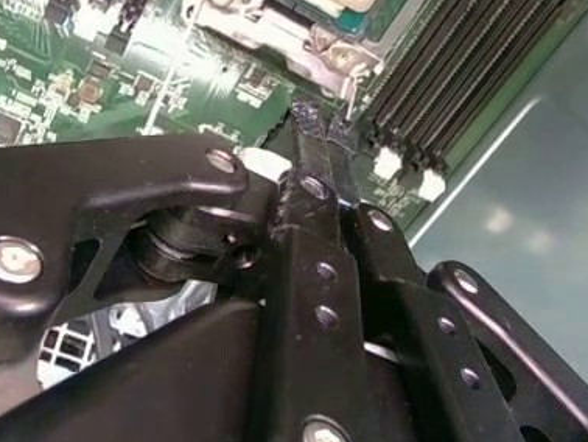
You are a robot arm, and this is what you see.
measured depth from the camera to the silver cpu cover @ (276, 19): 20.2 centimeters.
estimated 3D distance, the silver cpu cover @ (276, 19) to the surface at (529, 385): 14.2 centimeters.
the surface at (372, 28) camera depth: 21.1 centimeters.
